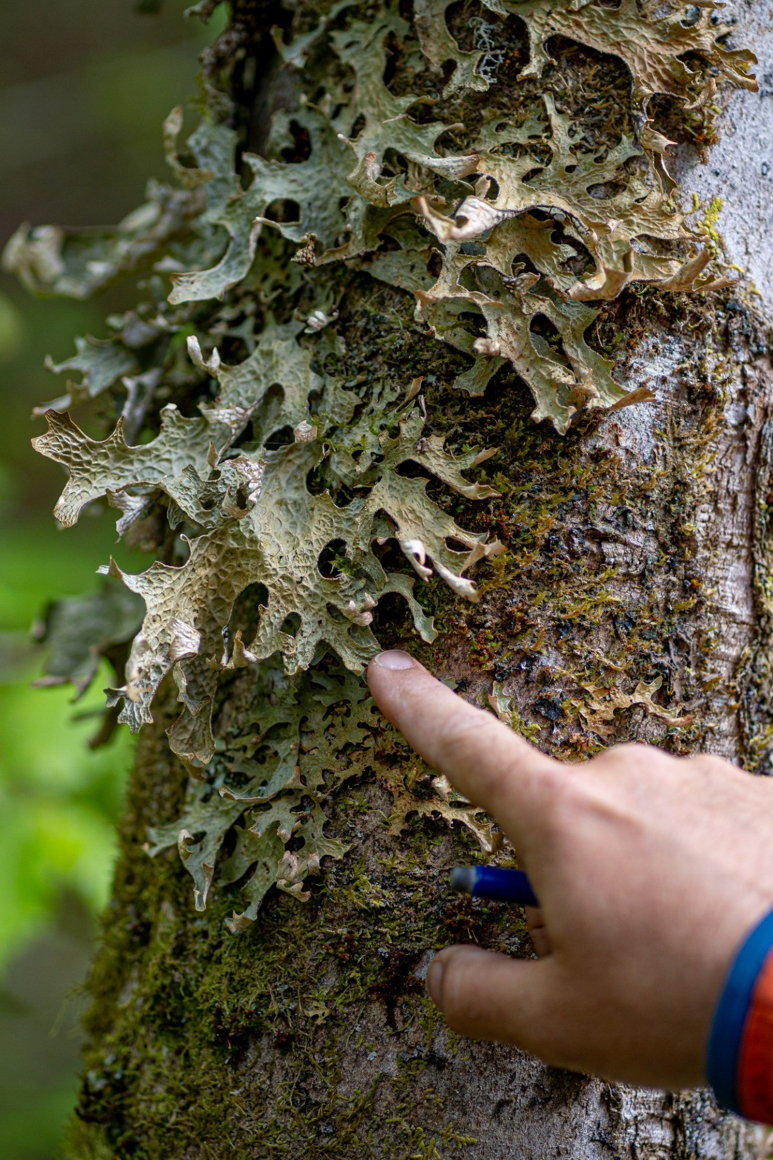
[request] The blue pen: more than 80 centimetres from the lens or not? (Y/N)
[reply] N
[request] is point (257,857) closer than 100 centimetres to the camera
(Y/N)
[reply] Y
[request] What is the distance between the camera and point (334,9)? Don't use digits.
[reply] forty-nine centimetres
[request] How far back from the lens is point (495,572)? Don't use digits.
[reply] forty-three centimetres
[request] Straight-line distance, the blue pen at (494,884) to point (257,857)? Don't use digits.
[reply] thirteen centimetres
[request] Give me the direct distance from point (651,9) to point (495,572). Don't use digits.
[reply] twenty-five centimetres
